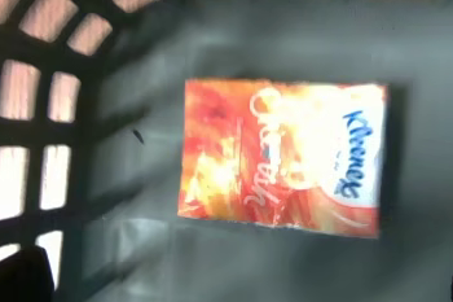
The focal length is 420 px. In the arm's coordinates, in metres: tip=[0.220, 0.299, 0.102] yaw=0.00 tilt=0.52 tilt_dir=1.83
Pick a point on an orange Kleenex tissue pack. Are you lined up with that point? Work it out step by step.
Orange Kleenex tissue pack: pixel (282, 160)
Where the gripper would land: (270, 223)
Error right in the picture ~ 0.004 m
Error up in the picture ~ 0.023 m
Picture right, in the arm's axes = (cos(yaw), sin(yaw)) = (cos(0.00), sin(0.00)) = (1.000, 0.000)
Picture up, in the arm's axes = (-sin(yaw), cos(yaw)) = (0.000, 1.000)
Move = error right * picture right + error up * picture up = 0.004 * (1.000, 0.000) + 0.023 * (0.000, 1.000) = (0.004, 0.023) m
New position = tip + move = (0.220, 0.299) + (0.004, 0.023) = (0.224, 0.322) m
Length of the move = sqrt(0.004**2 + 0.023**2) = 0.023 m
Lined up (within 0.02 m)? 0.023 >= 0.02, so no
